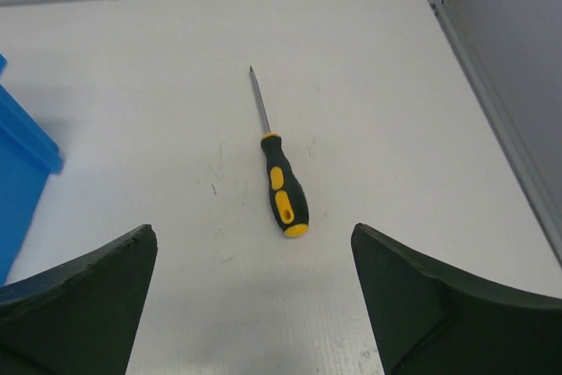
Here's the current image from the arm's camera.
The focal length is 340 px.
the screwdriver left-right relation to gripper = right
